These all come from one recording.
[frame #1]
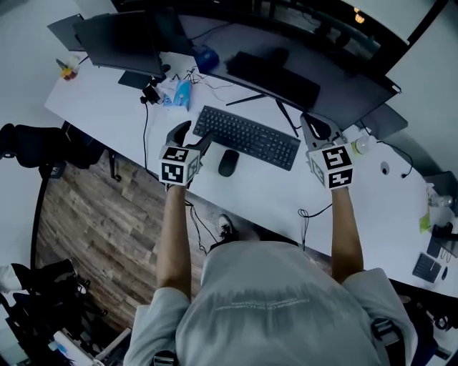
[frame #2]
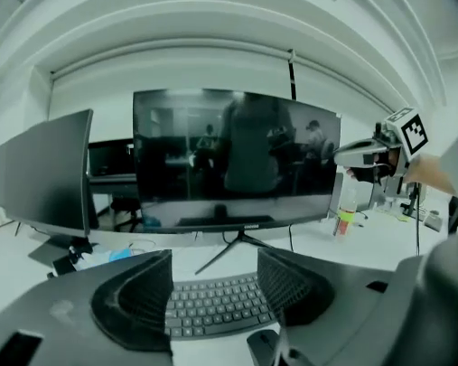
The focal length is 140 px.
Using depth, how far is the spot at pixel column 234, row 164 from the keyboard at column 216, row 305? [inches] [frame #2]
12.7
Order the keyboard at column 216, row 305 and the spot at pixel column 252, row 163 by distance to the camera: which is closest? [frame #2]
keyboard at column 216, row 305
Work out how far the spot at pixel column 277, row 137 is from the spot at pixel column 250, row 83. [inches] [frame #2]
22.9
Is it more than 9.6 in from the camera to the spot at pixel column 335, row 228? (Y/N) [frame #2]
Y
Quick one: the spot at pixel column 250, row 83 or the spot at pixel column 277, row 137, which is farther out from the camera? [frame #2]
spot at pixel column 250, row 83
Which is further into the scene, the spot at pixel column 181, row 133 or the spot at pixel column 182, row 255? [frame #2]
spot at pixel column 182, row 255
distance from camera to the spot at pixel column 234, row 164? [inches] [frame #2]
13.2
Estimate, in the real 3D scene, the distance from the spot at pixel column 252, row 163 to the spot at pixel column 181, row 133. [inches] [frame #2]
7.4
